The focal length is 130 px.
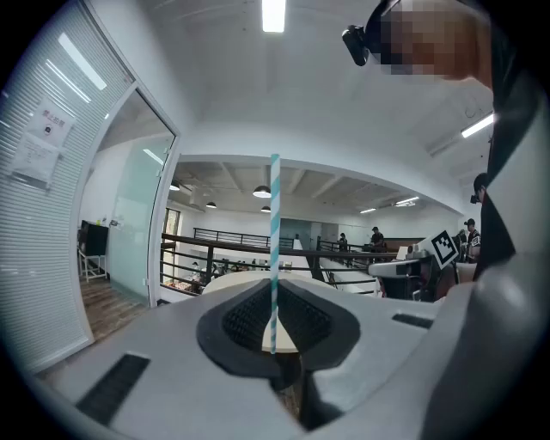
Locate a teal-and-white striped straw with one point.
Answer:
(273, 250)

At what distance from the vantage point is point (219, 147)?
5.218 ft

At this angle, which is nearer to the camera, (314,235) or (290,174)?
(290,174)

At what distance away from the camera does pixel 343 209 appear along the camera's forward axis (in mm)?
7726

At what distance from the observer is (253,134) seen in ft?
5.403

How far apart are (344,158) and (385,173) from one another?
837mm

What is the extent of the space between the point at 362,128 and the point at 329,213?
6289mm

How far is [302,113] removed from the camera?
1.735m

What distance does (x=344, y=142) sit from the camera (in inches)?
67.86

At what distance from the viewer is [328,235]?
25.361 ft

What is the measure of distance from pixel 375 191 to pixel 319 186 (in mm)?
2763

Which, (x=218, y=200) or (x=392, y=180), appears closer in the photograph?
(x=392, y=180)

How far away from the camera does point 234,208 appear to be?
7.273 metres

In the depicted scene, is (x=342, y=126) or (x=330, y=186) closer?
(x=342, y=126)

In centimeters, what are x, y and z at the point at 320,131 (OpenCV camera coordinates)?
(70.5, -134.7, 171.9)

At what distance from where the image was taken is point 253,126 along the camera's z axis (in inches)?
65.54

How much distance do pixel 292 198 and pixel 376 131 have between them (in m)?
5.878

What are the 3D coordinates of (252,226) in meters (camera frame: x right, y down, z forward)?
(-1.345, 0.481, 7.492)
